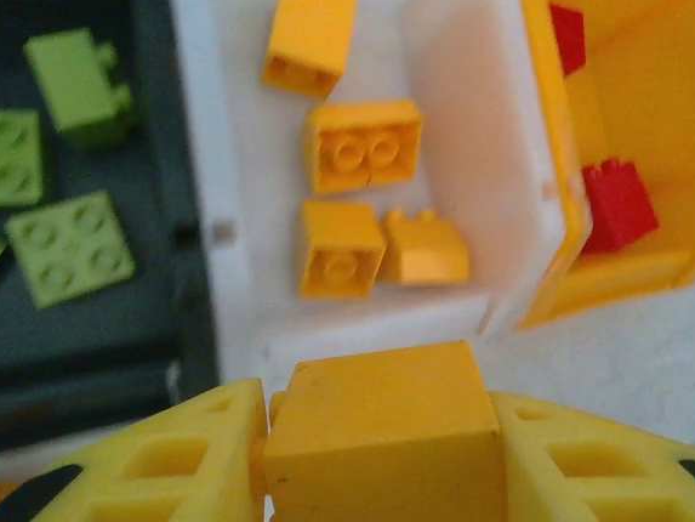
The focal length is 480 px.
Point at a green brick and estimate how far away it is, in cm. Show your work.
Position in the image: (70, 249)
Edge pixels: (55, 204), (86, 293)
Size in the image = √((86 - 55)² + (293 - 204)²) = 94 px
Physical size ≈ 3.3 cm
Depth = focal length × physical size / size in the image = 480 × 3.3 / 94 = 16.9 cm
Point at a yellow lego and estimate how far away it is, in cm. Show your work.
Position in the image: (307, 51)
Edge pixels: (273, 25), (349, 42)
Size in the image = √((349 - 273)² + (42 - 25)²) = 78 px
Physical size ≈ 3.1 cm
Depth = focal length × physical size / size in the image = 480 × 3.1 / 78 = 19.1 cm
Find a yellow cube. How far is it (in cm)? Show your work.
Position in the image: (383, 436)
Edge pixels: (271, 432), (499, 432)
Size in the image = 499 - 271 = 228 px
Physical size ≈ 3.4 cm
Depth = focal length × physical size / size in the image = 480 × 3.4 / 228 = 7.2 cm
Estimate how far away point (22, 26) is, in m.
0.18
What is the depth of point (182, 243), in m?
0.13
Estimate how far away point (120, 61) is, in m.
0.20
